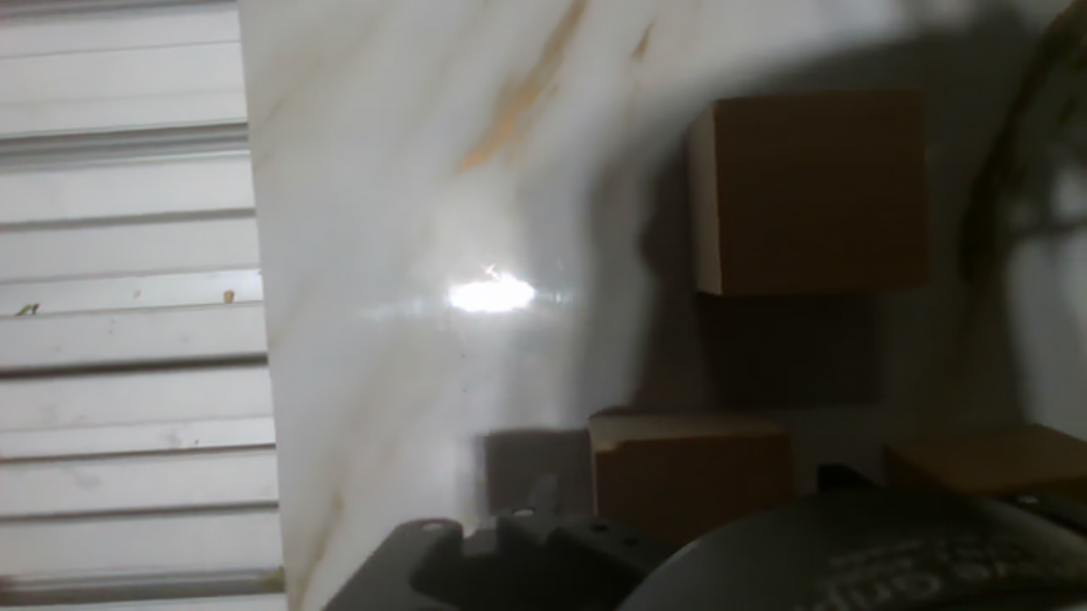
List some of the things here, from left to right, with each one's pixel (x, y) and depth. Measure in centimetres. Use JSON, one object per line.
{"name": "brown wooden block", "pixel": [676, 479], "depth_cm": 18.1}
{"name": "brown wooden block", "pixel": [816, 192], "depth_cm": 18.7}
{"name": "brown wooden block", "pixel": [1033, 459], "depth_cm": 20.8}

